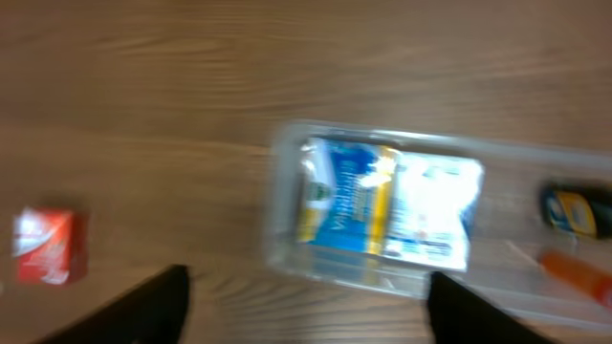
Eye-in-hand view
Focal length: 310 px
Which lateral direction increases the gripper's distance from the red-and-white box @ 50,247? right
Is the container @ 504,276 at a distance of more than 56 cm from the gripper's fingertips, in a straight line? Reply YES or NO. NO
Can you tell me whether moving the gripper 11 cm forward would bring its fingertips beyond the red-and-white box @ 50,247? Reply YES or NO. NO
